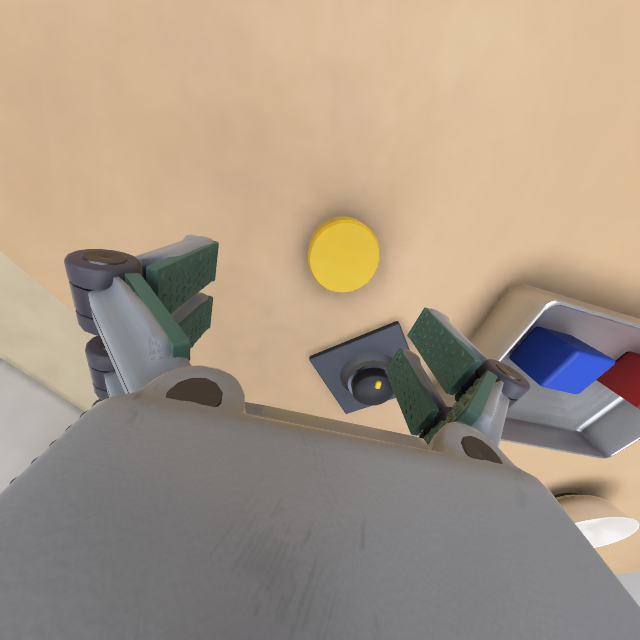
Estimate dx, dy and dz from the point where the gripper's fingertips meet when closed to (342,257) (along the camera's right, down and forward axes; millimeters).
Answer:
(21, -49, 52)

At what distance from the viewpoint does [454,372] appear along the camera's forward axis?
0.310ft

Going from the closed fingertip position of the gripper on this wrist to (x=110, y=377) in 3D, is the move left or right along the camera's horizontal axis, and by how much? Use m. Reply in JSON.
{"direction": "left", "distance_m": 0.064}

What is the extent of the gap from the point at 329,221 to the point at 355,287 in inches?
2.28

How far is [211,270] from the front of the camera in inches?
4.28

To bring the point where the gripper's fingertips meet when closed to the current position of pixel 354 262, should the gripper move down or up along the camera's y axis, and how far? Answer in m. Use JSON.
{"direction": "up", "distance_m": 0.045}

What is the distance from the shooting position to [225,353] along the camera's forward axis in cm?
26.6

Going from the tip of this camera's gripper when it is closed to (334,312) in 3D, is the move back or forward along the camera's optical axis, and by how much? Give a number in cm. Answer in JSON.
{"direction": "forward", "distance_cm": 11.1}

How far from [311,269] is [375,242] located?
0.06 meters

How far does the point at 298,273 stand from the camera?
0.22 m

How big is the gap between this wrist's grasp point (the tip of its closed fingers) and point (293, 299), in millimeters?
108

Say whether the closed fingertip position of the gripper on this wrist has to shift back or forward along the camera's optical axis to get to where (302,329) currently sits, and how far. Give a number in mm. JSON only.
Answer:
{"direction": "forward", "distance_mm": 122}

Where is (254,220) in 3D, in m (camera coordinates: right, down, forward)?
(-0.057, -0.086, 0.195)

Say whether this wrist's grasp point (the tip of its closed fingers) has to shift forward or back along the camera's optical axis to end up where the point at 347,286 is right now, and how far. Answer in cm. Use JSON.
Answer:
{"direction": "forward", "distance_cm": 6.5}

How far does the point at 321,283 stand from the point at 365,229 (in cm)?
5.5

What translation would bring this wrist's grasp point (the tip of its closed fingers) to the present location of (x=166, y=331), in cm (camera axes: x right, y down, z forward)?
(-3.0, 0.4, -8.1)

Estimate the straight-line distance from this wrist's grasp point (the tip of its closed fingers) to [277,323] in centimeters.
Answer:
12.5

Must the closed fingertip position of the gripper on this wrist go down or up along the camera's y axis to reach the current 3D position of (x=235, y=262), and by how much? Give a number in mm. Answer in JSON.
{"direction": "up", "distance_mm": 53}

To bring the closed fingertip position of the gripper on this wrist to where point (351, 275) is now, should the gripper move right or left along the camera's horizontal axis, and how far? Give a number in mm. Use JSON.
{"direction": "right", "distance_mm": 29}

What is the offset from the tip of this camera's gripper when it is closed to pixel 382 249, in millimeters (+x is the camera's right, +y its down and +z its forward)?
(61, -63, 79)
